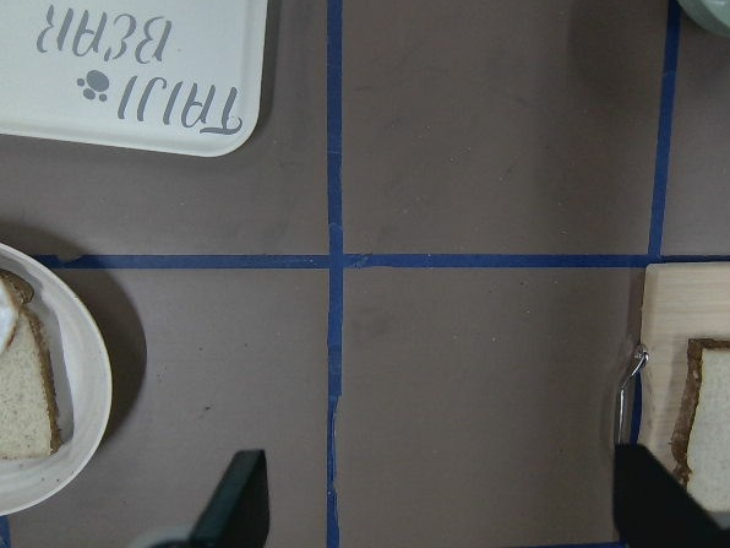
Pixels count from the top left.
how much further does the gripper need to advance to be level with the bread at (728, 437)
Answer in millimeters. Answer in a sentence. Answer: Along the gripper's pointing direction, the bread at (728, 437) lies ahead of the fingertips by 255 millimeters.
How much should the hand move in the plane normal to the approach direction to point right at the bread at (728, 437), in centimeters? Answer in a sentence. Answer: In the gripper's frame, pointing the fingers straight at the bread at (728, 437) calls for a shift of 23.7 centimeters right and 10.8 centimeters down.
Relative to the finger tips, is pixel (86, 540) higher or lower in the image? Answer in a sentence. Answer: In the image, pixel (86, 540) appears lower than the finger tips.
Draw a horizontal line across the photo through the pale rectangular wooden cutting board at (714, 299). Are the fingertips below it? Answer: Yes.
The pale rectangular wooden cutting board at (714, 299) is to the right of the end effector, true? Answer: yes
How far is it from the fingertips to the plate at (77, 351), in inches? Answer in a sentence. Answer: From the end effector fingertips to the plate at (77, 351) it is 12.9 inches.
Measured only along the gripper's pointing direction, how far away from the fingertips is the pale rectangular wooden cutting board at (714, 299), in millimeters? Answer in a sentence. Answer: Ignoring sideways offset, the pale rectangular wooden cutting board at (714, 299) is ahead of the fingertips along the gripper's axis by 260 millimeters.
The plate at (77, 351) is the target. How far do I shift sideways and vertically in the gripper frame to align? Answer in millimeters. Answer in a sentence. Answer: The sideways and vertical offset from the gripper's axis to the plate at (77, 351) is 232 millimeters left and 35 millimeters down.
